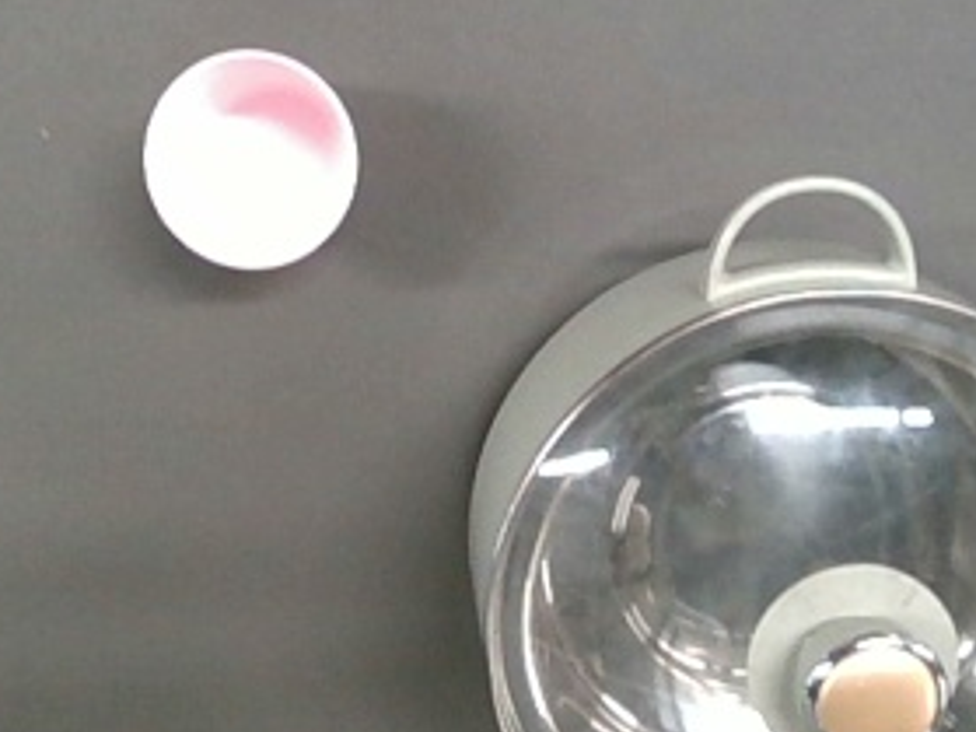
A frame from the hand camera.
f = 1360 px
Q: narrower than 6 inches, the pink cup? Return a boolean.
A: True
Q: Give the depth of the pink cup relative to the camera. Round it. Say it as you would aloud.
A: Twenty-one inches.
